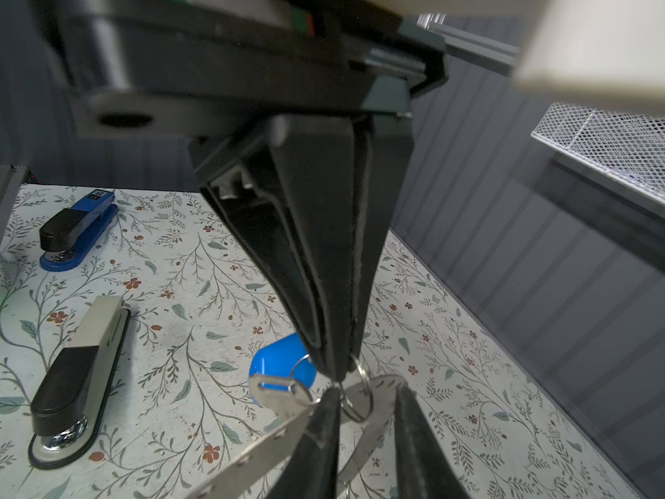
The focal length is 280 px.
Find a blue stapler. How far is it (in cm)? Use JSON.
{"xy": [74, 227], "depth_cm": 36.6}
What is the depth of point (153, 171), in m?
0.582
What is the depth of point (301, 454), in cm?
6.6
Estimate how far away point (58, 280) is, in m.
0.354
